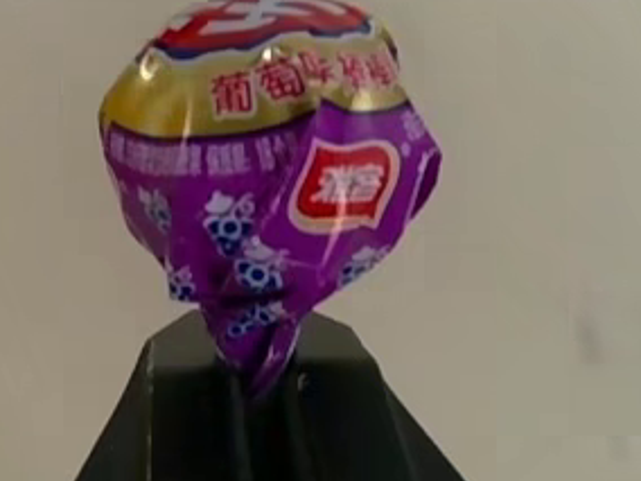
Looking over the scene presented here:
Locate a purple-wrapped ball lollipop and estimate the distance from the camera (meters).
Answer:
(269, 172), 0.078 meters

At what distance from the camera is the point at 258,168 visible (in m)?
0.08

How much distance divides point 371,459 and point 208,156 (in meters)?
0.03

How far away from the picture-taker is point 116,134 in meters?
0.08

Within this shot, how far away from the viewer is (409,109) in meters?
0.09

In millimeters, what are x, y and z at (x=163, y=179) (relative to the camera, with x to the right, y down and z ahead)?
(-14, -5, 79)

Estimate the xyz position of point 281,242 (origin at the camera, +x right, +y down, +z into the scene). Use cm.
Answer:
(-0.4, 0.0, 7.8)

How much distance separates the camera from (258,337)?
8.0cm

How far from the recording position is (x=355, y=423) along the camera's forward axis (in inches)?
2.98

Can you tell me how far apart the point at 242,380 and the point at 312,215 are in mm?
16

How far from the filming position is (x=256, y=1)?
9.0 cm

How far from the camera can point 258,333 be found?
0.263ft

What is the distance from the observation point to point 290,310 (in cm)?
8.0
